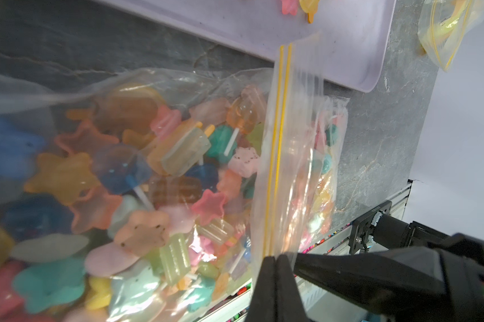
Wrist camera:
| fingertip offset to the ziploc bag @ 452,11 | right 289 millimeters / up 148 millimeters / forward 306 millimeters |
| the lilac tray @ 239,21 left or right of hand | left |
| wrist image vertical delta from the gripper axis to the lilac tray | up 106 millimeters |
| the lilac tray forward offset from the jaw tips along the gripper's pointing direction | 84 millimeters |
